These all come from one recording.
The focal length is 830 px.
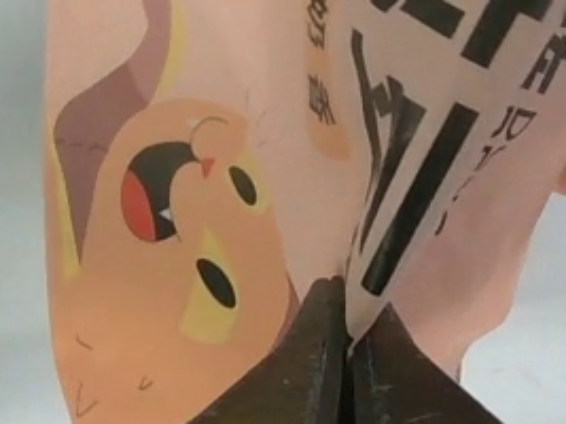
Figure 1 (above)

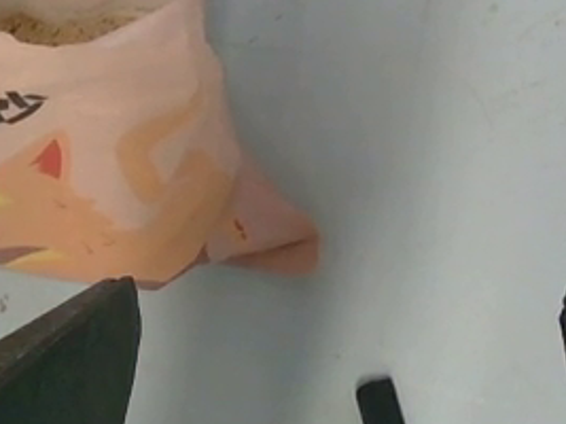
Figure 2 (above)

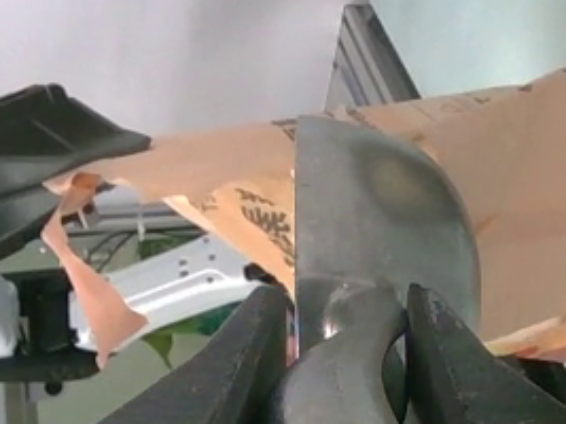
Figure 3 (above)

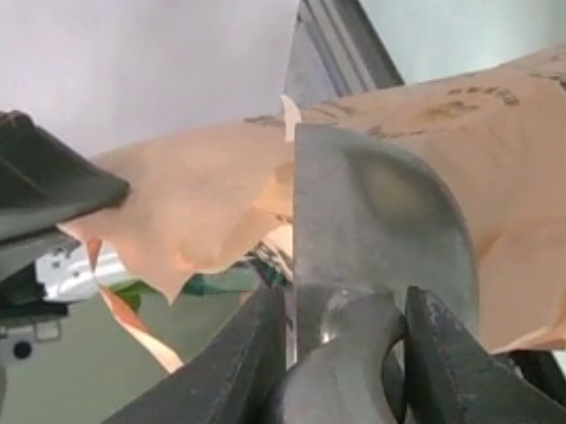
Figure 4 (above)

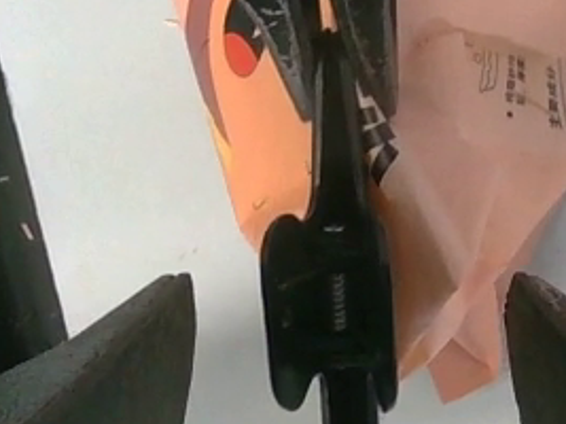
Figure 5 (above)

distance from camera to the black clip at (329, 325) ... 15.6 cm
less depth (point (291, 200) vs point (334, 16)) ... Point (334, 16)
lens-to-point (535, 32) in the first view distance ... 9.4 cm
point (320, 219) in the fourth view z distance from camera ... 16.8 cm
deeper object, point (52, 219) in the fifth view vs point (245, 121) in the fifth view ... Point (52, 219) in the fifth view
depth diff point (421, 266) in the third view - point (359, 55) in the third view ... -69.4 cm
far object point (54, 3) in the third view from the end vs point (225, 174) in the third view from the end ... Point (54, 3) in the third view from the end
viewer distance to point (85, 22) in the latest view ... 37.5 cm
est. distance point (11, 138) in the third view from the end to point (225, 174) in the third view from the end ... 16.0 cm
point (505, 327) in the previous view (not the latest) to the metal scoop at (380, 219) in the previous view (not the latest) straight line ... 10.9 cm
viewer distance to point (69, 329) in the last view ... 37.8 cm
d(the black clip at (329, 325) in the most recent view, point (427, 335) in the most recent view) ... 2.9 cm
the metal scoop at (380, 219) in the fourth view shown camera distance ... 17.1 cm
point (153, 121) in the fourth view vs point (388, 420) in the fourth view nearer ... Point (388, 420) in the fourth view
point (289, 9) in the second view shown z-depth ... 45.9 cm
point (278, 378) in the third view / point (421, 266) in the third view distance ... 6.2 cm
